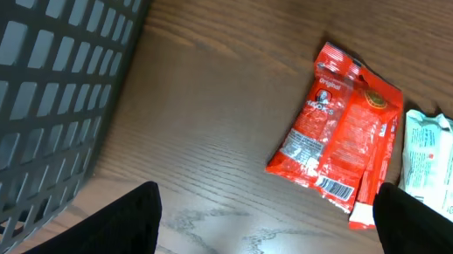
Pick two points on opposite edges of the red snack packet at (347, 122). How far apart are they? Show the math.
Real size ≈ 15.1 cm
Opposite edges: (317, 190), (371, 72)
Size in the image = √((371 - 317)² + (190 - 72)²) = 130 px
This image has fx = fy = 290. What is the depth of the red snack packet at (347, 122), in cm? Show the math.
Depth = focal length · real size / size in the image = 290 · 15.1 / 130 = 33.7 cm
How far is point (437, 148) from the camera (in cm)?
31.8
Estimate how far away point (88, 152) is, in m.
0.307
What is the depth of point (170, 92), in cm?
35.2
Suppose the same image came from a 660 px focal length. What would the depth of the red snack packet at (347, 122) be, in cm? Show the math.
Depth = focal length · real size / size in the image = 660 · 15.1 / 130 = 76.7 cm
